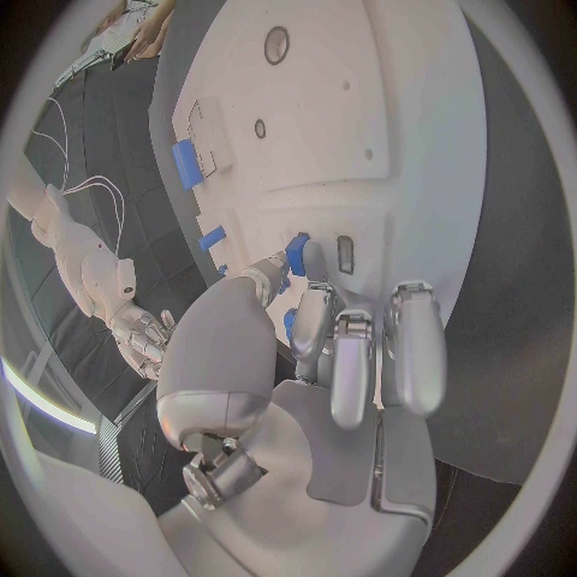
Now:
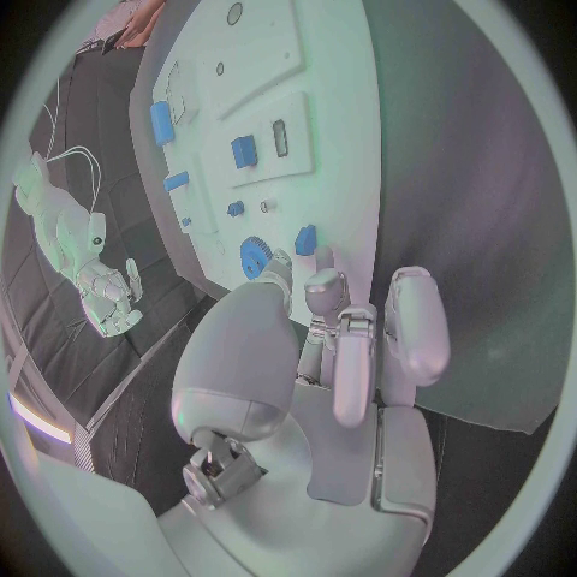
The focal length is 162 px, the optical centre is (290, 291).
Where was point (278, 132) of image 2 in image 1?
[344, 244]
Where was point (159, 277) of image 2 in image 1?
[188, 283]
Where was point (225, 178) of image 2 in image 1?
[270, 251]
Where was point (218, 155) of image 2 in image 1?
[260, 224]
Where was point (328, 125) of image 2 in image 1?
[406, 257]
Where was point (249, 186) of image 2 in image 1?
hidden
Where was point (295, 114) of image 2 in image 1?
[369, 234]
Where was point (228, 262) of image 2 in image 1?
[269, 311]
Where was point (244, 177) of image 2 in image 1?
hidden
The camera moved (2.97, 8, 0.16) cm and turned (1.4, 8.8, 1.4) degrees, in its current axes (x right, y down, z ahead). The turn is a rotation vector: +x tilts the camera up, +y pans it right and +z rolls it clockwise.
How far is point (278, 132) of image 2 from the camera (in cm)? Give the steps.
Match in image 1: (344, 244)
Lens distortion: too large to triangulate
Depth by eye ≈ 10.9 cm
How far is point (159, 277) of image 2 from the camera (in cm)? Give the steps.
Match in image 1: (188, 283)
Lens distortion: too large to triangulate
Depth by eye ≈ 92.2 cm
